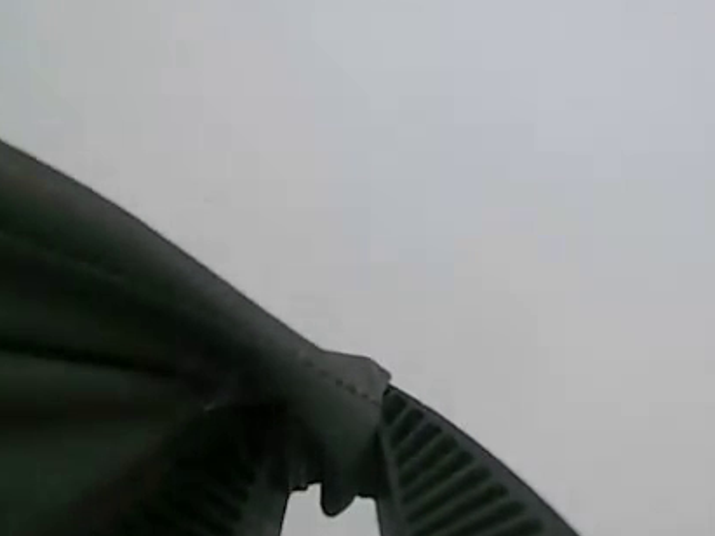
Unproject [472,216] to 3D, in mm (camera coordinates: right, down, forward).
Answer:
(40, -18, 268)

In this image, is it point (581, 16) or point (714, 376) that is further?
point (714, 376)

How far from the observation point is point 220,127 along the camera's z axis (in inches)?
10.40

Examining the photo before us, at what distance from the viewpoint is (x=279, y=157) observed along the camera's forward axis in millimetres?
266

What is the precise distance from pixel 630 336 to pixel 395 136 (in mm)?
112

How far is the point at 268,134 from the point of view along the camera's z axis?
263 millimetres

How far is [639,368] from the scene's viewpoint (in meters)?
0.28

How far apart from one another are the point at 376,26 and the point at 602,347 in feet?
0.46

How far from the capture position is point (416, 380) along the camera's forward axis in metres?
0.30

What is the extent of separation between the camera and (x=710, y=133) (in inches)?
9.82

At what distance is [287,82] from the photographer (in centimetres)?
25.6

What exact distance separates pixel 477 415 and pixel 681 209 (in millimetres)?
107

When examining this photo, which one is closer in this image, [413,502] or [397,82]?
[413,502]

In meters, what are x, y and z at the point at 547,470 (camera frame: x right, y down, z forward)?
(0.074, 0.079, 0.307)

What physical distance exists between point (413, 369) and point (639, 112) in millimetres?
122

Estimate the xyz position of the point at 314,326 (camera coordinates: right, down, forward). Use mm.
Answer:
(-16, 22, 292)

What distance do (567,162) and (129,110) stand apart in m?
0.15

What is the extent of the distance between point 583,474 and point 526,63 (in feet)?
0.53

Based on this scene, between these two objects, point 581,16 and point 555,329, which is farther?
point 555,329

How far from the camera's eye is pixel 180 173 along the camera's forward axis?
0.892 feet

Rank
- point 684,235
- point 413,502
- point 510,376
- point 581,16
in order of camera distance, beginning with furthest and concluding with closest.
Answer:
point 510,376 > point 684,235 > point 581,16 > point 413,502

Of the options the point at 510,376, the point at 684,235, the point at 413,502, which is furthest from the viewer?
the point at 510,376

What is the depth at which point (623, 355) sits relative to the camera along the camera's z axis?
284 millimetres
